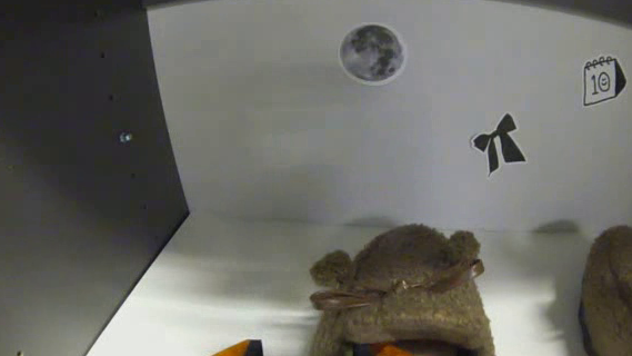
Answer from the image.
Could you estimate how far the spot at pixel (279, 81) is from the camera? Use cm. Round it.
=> Approximately 22 centimetres.
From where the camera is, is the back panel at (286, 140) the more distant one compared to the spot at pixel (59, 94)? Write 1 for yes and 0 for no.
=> 1
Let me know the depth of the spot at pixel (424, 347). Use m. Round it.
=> The spot at pixel (424, 347) sits about 0.13 metres away.
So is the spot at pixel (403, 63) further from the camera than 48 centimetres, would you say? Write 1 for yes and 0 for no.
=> 0
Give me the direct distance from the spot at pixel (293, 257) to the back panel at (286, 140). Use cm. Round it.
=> Around 10 centimetres.
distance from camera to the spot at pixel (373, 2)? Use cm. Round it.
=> Around 18 centimetres.
